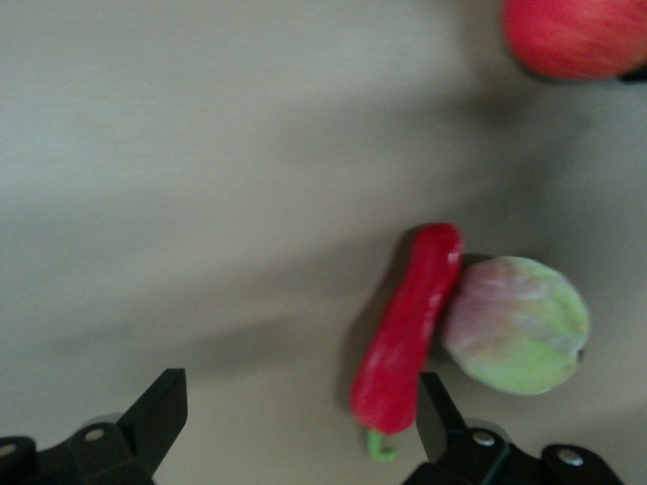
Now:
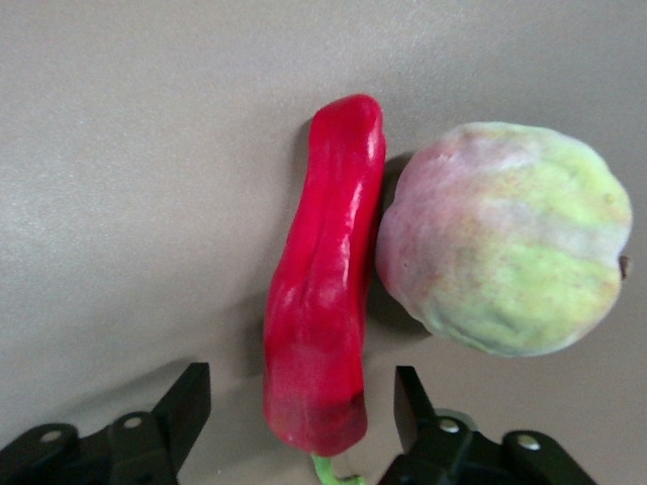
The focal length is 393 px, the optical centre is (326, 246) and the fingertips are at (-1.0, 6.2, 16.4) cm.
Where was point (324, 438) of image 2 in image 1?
[391, 422]
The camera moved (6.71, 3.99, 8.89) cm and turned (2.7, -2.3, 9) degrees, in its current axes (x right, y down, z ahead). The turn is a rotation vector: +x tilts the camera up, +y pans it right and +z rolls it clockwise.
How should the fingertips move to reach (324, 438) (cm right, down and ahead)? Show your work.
Same point in image 1: (391, 422)
Lens distortion: small
Without the rotation = (391, 422) rotated by (-2.7, 2.3, -9) degrees = (438, 432)
Shift in x = 438 - 324 = 114 px
Pixels from centre = 438 - 326 = 112 px
Depth = (focal length · move right - pixels from centre · move ahead) / shift = (393 · 6.71 - 112 · 8.89) / 114 = (2637.03 - 995.68) / 114 = 1641.35 / 114 = 14.4 cm
Right of the camera = (x - centre x) · depth / focal length = (324 - 326) · 14.4 / 393 = -0.1 cm
Down from the camera = (y - centre y) · depth / focal length = (438 - 246) · 14.4 / 393 = 7.0 cm
From the fingertips = (right, down, depth) - fingertips = (-0.1, 7.0, 14.4) - (-1.0, 6.2, 16.4) = (0.9, 0.8, -2.0) cm
Is that point where the fingertips would close? yes
